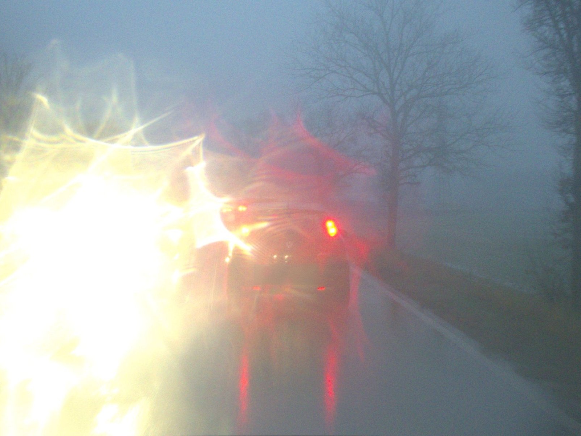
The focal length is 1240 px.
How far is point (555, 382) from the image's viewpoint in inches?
413

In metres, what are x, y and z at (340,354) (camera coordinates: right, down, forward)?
(0.64, 1.71, 15.79)

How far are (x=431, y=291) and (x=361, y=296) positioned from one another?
12.8ft

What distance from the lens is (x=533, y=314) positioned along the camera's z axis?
15585 millimetres

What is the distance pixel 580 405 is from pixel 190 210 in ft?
168

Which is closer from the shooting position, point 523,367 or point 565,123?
point 523,367

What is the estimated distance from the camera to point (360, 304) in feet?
51.9

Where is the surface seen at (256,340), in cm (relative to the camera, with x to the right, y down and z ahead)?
(-44, 155, 1586)

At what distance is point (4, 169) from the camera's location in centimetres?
5371

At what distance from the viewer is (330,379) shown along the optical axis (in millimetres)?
15894

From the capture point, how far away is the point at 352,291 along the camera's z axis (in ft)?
52.0

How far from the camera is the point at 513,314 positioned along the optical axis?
52.3ft

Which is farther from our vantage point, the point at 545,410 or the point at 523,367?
the point at 523,367

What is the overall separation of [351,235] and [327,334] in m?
1.29

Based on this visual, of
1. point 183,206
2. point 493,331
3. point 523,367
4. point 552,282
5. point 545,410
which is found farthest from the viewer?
point 183,206

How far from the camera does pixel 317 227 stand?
16.0 metres

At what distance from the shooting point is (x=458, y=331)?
1475 cm

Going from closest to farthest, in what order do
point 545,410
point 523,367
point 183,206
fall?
1. point 545,410
2. point 523,367
3. point 183,206

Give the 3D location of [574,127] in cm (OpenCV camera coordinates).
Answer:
(591, -187, 2597)

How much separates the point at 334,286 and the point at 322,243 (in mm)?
567

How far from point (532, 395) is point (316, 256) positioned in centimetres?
647

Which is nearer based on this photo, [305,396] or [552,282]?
[305,396]

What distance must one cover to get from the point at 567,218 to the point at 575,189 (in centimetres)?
69
